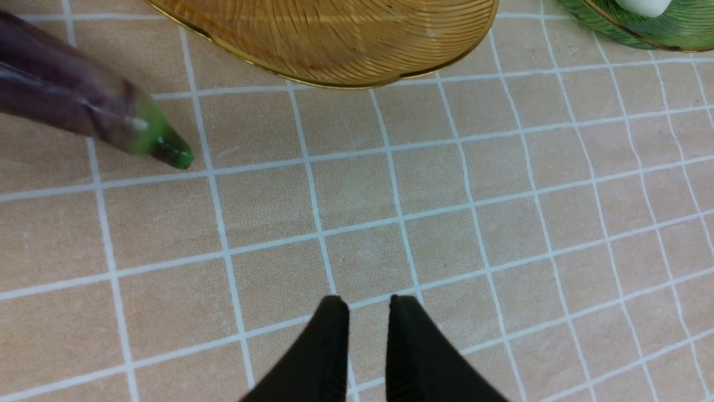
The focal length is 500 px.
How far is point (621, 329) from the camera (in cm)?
32.7
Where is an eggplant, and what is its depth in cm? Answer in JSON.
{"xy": [63, 91], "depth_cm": 19.6}
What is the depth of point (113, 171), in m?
0.227
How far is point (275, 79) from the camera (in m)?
0.268
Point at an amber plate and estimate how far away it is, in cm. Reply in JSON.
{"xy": [333, 43], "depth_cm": 28.3}
